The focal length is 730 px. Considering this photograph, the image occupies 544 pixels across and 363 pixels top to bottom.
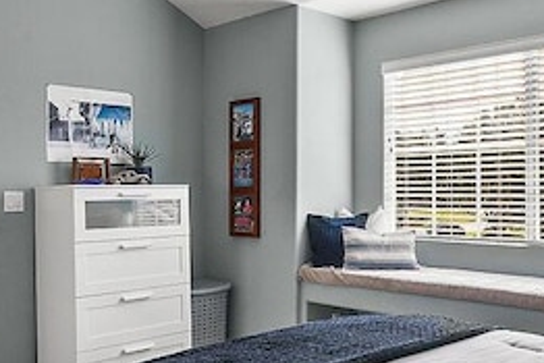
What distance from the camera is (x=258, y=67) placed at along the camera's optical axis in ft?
15.0

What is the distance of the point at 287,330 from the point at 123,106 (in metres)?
2.37

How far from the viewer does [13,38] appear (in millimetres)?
3772

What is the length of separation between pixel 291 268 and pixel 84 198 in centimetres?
138

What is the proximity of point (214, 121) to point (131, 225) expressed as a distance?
1212mm

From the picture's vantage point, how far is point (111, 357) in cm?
372

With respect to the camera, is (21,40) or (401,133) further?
(401,133)

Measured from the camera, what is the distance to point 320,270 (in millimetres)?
4247

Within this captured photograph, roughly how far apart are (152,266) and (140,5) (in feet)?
5.38

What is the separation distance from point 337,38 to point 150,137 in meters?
1.36

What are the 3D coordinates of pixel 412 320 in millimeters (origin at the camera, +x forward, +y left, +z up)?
(2533, -461, -462)

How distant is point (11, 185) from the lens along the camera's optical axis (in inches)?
149

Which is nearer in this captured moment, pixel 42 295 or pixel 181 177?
pixel 42 295

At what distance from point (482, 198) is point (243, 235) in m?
1.44

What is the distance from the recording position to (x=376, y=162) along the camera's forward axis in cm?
475

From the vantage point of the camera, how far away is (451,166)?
14.7 ft

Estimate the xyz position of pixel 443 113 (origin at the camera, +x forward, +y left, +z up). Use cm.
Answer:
(451, -102, 42)

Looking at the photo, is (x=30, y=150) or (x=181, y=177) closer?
(x=30, y=150)

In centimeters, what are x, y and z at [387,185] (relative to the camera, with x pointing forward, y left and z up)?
(473, -72, -2)

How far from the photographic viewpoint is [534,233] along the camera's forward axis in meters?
4.11

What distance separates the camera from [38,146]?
390 cm
